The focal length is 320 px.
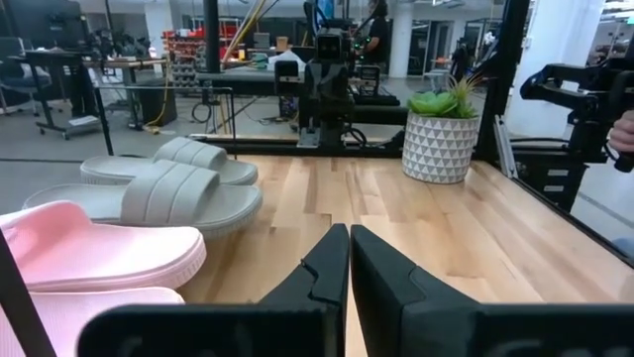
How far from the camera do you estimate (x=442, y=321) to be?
0.144 feet

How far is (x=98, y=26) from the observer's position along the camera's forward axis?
11.358ft

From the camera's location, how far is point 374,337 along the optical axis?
0.252 ft

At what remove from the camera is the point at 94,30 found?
3.458 meters

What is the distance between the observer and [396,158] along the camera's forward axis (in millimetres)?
737

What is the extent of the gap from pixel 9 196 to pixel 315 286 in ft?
9.281

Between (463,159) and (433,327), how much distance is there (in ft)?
2.049

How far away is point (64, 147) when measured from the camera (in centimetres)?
284.0

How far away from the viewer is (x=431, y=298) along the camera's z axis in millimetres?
60

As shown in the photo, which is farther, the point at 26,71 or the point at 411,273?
the point at 26,71

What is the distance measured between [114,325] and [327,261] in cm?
4.7

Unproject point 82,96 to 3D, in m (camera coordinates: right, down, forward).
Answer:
(-2.660, -0.949, 3.560)

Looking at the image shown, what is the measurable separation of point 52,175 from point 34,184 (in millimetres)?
162

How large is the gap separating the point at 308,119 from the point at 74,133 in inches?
136.04

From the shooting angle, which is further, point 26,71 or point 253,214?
point 26,71

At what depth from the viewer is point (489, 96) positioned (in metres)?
0.718

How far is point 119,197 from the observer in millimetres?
396

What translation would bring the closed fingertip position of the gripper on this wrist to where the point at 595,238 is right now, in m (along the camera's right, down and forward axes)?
(0.386, 0.063, 0.347)

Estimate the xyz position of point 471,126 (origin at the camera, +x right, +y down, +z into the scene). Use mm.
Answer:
(278, -101, 589)

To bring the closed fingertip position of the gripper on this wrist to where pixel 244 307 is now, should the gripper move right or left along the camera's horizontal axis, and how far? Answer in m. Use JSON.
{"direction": "left", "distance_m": 0.019}

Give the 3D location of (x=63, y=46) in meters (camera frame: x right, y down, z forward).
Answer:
(-2.746, -1.449, 3.404)

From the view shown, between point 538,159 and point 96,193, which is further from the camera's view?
point 538,159

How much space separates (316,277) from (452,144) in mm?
585

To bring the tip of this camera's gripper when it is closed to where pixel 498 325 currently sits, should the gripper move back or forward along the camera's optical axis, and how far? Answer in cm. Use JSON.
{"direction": "back", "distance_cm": 7.4}

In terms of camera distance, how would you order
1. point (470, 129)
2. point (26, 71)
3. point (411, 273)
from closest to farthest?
point (411, 273) → point (470, 129) → point (26, 71)

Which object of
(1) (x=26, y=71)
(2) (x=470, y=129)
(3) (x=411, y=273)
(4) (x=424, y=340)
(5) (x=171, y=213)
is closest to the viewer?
(4) (x=424, y=340)

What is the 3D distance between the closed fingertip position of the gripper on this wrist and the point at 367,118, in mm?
779
